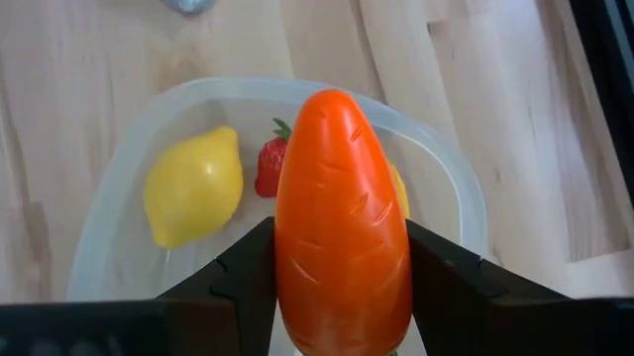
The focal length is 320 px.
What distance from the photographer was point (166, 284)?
0.579ft

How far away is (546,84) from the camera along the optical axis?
0.200 meters

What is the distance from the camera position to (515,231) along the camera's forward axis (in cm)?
19.0

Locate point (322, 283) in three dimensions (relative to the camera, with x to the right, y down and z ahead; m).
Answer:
(0.002, 0.026, 0.079)

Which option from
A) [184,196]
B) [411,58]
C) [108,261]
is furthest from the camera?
[411,58]

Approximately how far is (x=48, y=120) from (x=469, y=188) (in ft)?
0.806

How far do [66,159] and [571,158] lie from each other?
0.297 meters

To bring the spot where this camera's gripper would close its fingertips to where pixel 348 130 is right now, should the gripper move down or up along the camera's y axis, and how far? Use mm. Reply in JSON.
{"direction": "up", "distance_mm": 31}

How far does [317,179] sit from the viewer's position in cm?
8.1

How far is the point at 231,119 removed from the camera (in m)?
0.187

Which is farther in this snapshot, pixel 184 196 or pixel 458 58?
pixel 458 58

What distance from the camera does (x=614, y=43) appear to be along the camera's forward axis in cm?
18.9

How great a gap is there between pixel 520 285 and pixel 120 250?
18.7 cm

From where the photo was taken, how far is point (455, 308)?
72 mm

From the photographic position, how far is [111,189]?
18.0 cm

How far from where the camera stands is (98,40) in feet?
0.615

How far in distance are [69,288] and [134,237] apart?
0.043 metres

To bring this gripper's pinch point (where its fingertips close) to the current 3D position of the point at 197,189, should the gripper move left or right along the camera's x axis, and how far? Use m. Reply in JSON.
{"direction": "left", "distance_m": 0.061}

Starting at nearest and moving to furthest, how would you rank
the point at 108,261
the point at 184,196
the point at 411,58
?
the point at 184,196 → the point at 108,261 → the point at 411,58

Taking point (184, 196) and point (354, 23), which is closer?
point (184, 196)

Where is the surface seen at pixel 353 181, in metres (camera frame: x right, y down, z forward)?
(0.009, 0.001, 0.079)

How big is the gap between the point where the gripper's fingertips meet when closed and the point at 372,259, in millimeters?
31

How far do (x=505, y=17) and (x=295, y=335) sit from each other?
0.735 feet

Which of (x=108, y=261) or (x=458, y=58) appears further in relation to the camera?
(x=458, y=58)

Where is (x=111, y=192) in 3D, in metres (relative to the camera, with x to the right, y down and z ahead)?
(-0.114, 0.008, 0.180)

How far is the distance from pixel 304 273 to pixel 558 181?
190 millimetres

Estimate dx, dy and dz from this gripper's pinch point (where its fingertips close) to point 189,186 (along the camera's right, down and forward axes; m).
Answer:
(-0.065, -0.015, 0.030)
